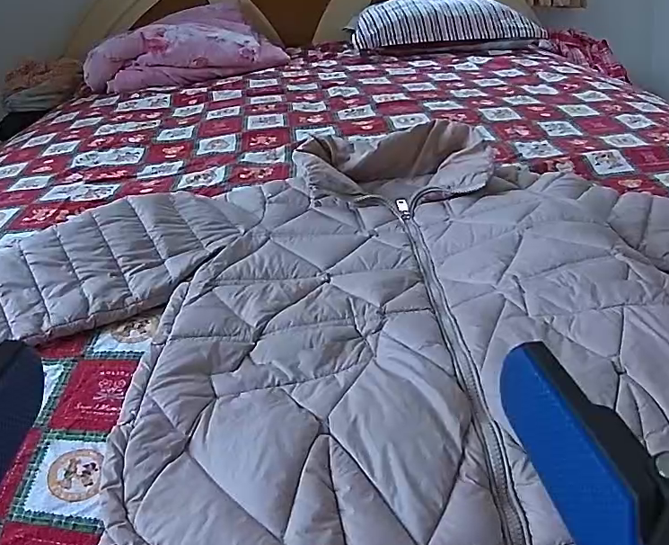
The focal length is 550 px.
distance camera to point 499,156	88.4 centimetres
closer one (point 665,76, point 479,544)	point 479,544
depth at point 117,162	98.5 centimetres
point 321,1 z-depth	186.8 centimetres
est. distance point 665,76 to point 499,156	185.4 centimetres
